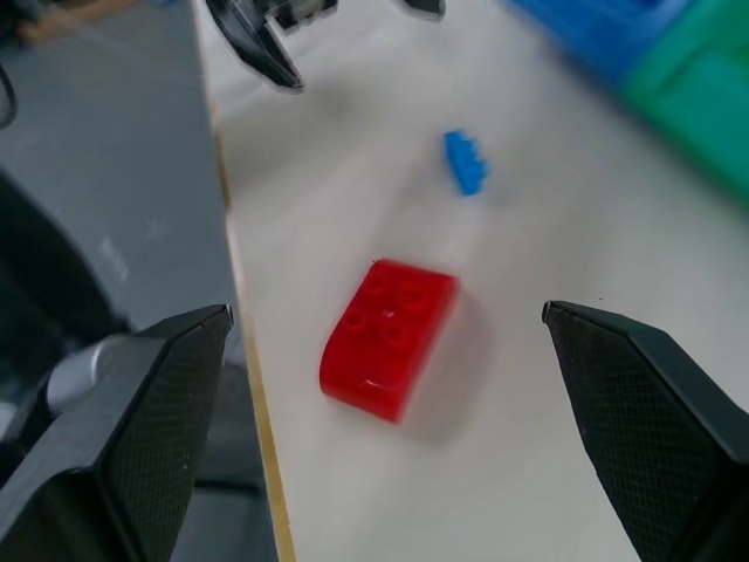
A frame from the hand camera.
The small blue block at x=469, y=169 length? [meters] roughly 0.031 meters
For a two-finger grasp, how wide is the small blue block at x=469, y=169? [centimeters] roughly 1.3 centimeters
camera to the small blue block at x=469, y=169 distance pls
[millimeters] roughly 208 millimeters
